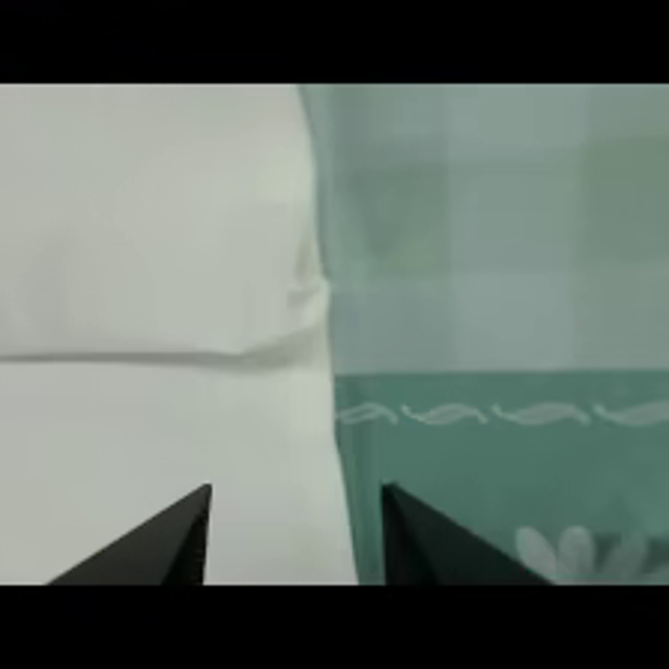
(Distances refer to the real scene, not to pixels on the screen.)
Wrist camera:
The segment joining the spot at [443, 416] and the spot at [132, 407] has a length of 14.9 centimeters.
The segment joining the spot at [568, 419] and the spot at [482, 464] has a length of 4.0 centimeters.
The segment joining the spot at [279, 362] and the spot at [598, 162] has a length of 14.1 centimeters.
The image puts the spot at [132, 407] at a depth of 33.1 centimeters.
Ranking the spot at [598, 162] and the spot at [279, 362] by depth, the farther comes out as the spot at [279, 362].
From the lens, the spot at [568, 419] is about 25.3 centimeters away.
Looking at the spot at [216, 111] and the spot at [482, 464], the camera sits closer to the spot at [216, 111].
